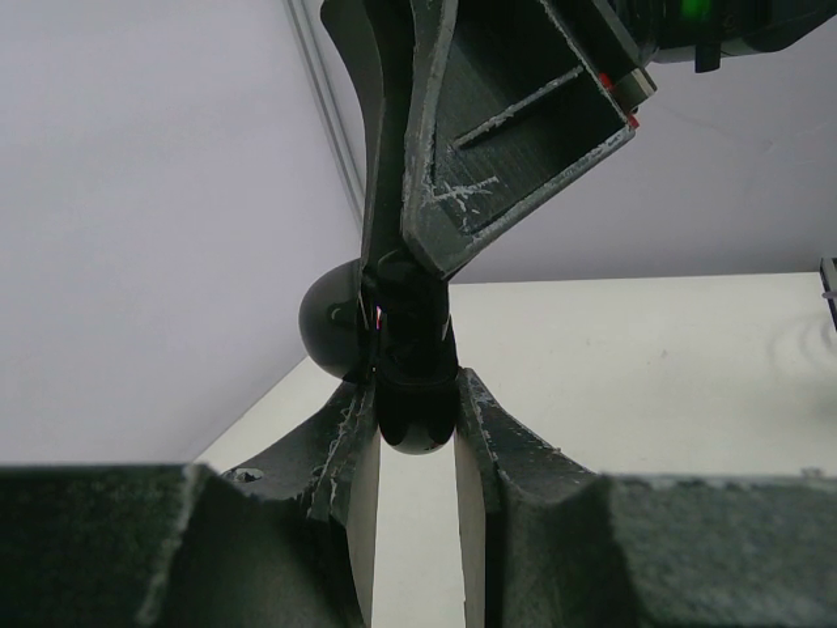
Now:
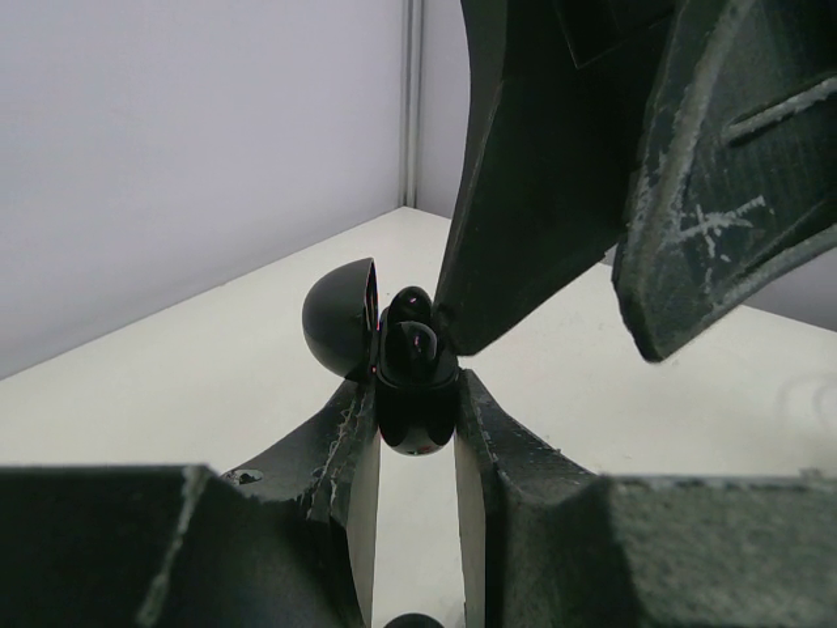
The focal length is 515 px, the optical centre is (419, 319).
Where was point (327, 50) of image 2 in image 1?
[269, 180]
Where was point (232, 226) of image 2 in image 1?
[233, 360]
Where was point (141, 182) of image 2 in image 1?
[143, 351]
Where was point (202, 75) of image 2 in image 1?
[168, 243]
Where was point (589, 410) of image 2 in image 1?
[597, 423]
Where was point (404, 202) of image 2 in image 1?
hidden
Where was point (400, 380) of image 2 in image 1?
moved
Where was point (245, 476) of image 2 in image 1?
on the gripper
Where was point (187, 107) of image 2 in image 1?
[164, 274]
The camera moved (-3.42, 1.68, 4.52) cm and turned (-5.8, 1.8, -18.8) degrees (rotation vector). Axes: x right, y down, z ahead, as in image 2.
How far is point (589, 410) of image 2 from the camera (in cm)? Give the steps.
Match in image 1: (597, 423)
Lens distortion: small
With the camera's turn undone = (597, 423) rotated by (5.8, -1.8, 18.8) degrees = (543, 417)
Disparity in x = 543 - 589 = -46 px
Pixels from centre = 543 - 419 = 124 px
Depth = (focal length * move right - pixels from centre * move ahead) / disparity = (515 * (-3.42) - 124 * 4.52) / (-46) = (-1761.3 - 560.48) / (-46) = -2321.78 / (-46) = 50.5 cm
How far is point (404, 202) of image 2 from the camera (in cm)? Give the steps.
Match in image 1: hidden, so can't triangulate
Depth by eye: about 98.7 cm
